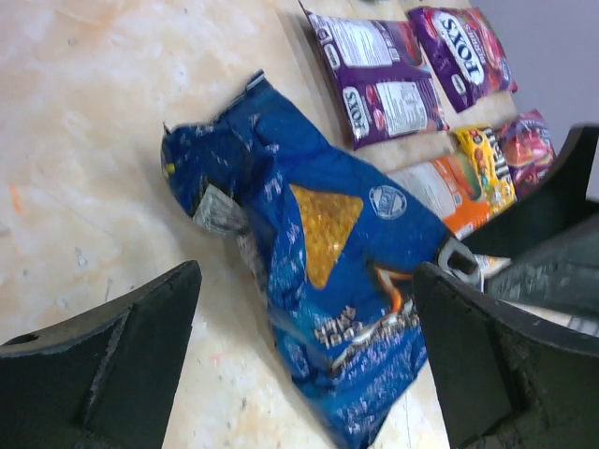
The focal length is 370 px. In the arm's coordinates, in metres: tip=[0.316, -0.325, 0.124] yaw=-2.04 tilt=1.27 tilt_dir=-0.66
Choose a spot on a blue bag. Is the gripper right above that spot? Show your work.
Blue bag: at (342, 234)
Going straight down, the gripper lands at: (221, 302)
Error right in the image ≈ 0.064 m
Error up in the image ≈ 0.044 m
Image right, in the arm's axes = (cos(yaw), sin(yaw)) = (cos(-2.04), sin(-2.04)) = (-0.452, -0.892)
Image up, in the arm's axes = (-sin(yaw), cos(yaw)) = (0.892, -0.452)
Move = error right × image right + error up × image up = 0.064 × (-0.452, -0.892) + 0.044 × (0.892, -0.452) = (0.010, -0.077) m
New position = tip + move = (0.316, -0.325) + (0.010, -0.077) = (0.326, -0.402) m
Distance to move = √(0.010² + (-0.077)²) = 0.078 m
Lined up (within 0.02 m)? 0.078 ≥ 0.02, so no
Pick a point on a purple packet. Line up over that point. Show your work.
Purple packet: at (379, 70)
Going straight down, the gripper lands at: (221, 302)
Error right in the image ≈ 0.124 m
Error up in the image ≈ 0.221 m
Image right, in the arm's axes = (cos(yaw), sin(yaw)) = (cos(-2.04), sin(-2.04)) = (-0.452, -0.892)
Image up, in the arm's axes = (-sin(yaw), cos(yaw)) = (0.892, -0.452)
Move = error right × image right + error up × image up = 0.124 × (-0.452, -0.892) + 0.221 × (0.892, -0.452) = (0.141, -0.211) m
New position = tip + move = (0.316, -0.325) + (0.141, -0.211) = (0.457, -0.536) m
Distance to move = √(0.141² + (-0.211)²) = 0.254 m
Lined up already (within 0.02 m)? 0.254 ≥ 0.02, so no
